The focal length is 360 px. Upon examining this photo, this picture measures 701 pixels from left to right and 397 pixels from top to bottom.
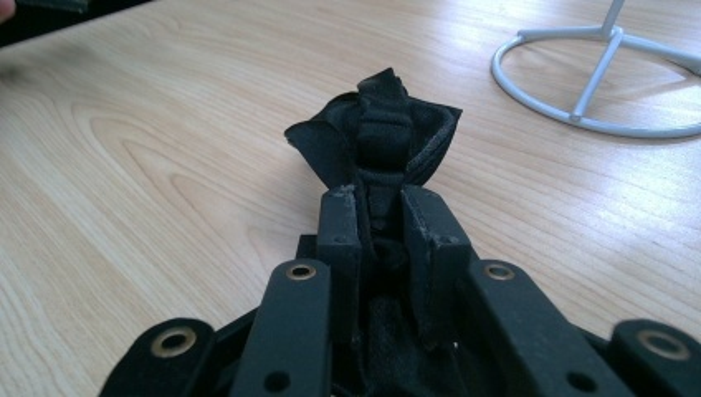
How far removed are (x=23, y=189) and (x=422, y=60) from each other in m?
0.25

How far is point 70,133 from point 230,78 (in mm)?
102

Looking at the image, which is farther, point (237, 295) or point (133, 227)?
point (133, 227)

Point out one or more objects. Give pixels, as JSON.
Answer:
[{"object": "black bow tie", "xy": [382, 138]}]

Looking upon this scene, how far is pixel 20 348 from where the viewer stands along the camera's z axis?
0.12 metres

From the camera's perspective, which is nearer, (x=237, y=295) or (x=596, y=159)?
(x=237, y=295)

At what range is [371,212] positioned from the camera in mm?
111

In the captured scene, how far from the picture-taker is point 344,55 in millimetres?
269

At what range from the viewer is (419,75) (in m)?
0.24

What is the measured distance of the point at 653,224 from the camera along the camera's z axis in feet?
0.49

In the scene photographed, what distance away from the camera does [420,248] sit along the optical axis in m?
0.08

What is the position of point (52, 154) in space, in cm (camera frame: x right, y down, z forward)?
(-16.5, -2.4, 19.8)

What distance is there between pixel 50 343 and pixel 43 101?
19.3 centimetres

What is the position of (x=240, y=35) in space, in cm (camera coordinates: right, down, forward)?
(-9.3, -13.8, 30.4)

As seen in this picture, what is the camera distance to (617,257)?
14.0cm

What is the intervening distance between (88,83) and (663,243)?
34.8cm

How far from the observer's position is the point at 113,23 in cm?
34.0

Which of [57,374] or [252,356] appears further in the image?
[57,374]
